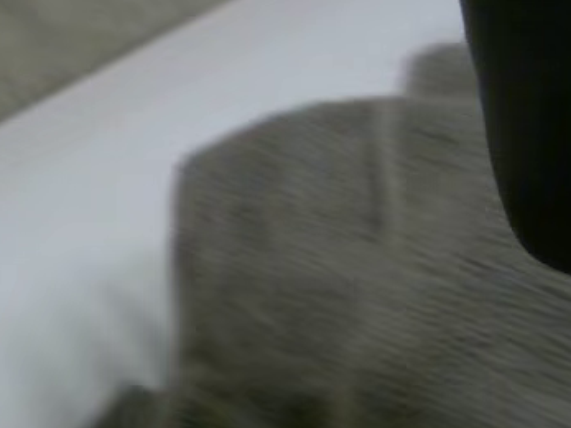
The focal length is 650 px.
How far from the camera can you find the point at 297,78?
0.495 metres

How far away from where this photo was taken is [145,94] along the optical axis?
56.0 centimetres

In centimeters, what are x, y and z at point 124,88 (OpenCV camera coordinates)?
(-15.3, -12.0, 59.6)

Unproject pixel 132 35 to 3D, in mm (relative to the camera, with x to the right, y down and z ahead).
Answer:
(-169, -198, 687)

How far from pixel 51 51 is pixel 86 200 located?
0.949 feet

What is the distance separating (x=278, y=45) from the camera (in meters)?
0.568

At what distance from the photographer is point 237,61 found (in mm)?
563

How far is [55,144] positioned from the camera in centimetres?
52.9

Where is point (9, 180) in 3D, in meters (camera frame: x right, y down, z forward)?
(-0.221, -0.026, 0.494)

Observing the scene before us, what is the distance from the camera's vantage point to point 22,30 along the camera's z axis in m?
0.613

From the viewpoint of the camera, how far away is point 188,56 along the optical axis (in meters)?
0.614

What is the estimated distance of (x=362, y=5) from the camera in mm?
596

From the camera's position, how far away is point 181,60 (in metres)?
0.617
